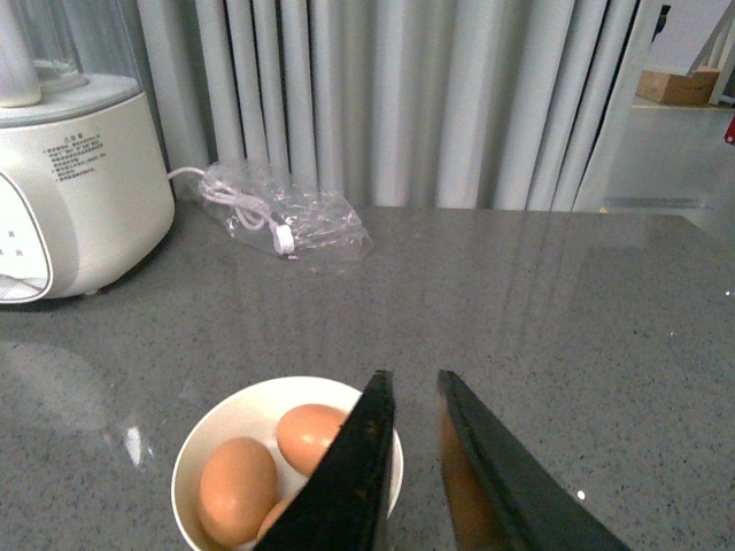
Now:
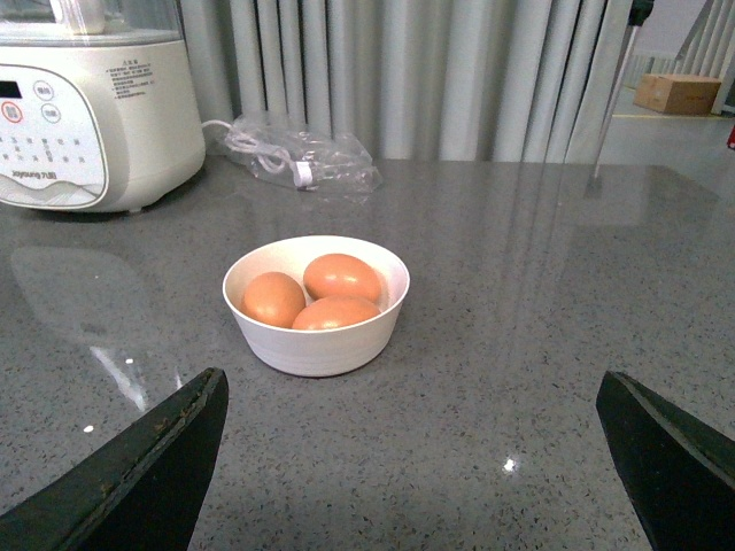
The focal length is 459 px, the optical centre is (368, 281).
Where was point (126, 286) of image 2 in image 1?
[69, 422]
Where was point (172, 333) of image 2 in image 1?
[117, 508]
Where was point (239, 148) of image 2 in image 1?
[214, 198]
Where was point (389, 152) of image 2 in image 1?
[381, 198]
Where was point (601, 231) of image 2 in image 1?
[618, 321]
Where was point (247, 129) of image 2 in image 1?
[223, 177]
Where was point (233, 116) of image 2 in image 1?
[208, 158]
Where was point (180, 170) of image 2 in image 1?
[143, 243]
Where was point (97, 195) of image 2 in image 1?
[40, 289]
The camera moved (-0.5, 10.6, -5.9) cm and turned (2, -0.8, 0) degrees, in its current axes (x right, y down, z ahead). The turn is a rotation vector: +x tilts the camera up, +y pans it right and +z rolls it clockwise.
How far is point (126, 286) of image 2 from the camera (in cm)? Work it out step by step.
Same point in image 1: (69, 422)
Lens distortion: small
Corrected for the turn = (69, 422) rotated by (-2, 0.8, 0) degrees = (75, 438)
Disparity in y = 438 - 286 = 152 px
Pixels from centre = 438 - 281 = 157 px
Depth = (focal length * move down - pixels from centre * move ahead) / disparity = (459 * 10.6 - 157 * (-5.9)) / 152 = (4865.4 - (-926.3)) / 152 = 5791.7 / 152 = 38.1 cm
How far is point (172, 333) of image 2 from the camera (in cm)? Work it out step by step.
Same point in image 1: (117, 508)
Lens distortion: small
Corrected for the turn = (117, 508) rotated by (-2, 0.8, 0) degrees = (121, 526)
Disparity in y = 526 - 333 = 193 px
Pixels from centre = 526 - 281 = 245 px
Depth = (focal length * move down - pixels from centre * move ahead) / disparity = (459 * 10.6 - 245 * (-5.9)) / 193 = (4865.4 - (-1445.5)) / 193 = 6310.9 / 193 = 32.7 cm
